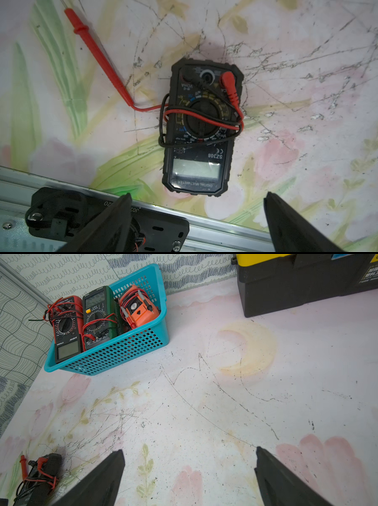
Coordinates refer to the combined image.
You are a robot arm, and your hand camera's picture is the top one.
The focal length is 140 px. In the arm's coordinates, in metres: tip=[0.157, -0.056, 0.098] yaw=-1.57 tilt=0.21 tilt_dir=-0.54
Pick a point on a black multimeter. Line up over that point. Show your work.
Black multimeter: pixel (200, 128)
Going straight down, the gripper lands at: (194, 166)
Error right in the image ≈ 0.007 m
Error up in the image ≈ 0.035 m
Image right, in the arm's axes = (cos(yaw), sin(yaw)) = (cos(-1.57), sin(-1.57)) = (0.001, -1.000)
Image up, in the arm's axes = (-sin(yaw), cos(yaw)) = (1.000, 0.001)
Move = error right * image right + error up * image up = 0.007 * (0.001, -1.000) + 0.035 * (1.000, 0.001) = (0.035, -0.007) m
New position = tip + move = (0.157, -0.056) + (0.035, -0.007) = (0.192, -0.063) m
Distance to move = sqrt(0.035^2 + (-0.007)^2) = 0.036 m
Already lined up (within 0.02 m)? 0.036 >= 0.02, so no
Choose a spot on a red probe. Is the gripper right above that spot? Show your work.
Red probe: pixel (98, 55)
Going straight down, the gripper lands at: (194, 166)
Error right in the image ≈ -0.086 m
Error up in the image ≈ 0.096 m
Image right, in the arm's axes = (cos(yaw), sin(yaw)) = (cos(-1.57), sin(-1.57)) = (0.001, -1.000)
Image up, in the arm's axes = (-sin(yaw), cos(yaw)) = (1.000, 0.001)
Move = error right * image right + error up * image up = -0.086 * (0.001, -1.000) + 0.096 * (1.000, 0.001) = (0.096, 0.086) m
New position = tip + move = (0.157, -0.056) + (0.096, 0.086) = (0.253, 0.030) m
Distance to move = sqrt(0.096^2 + 0.086^2) = 0.129 m
Lined up (within 0.02 m)? 0.129 >= 0.02, so no
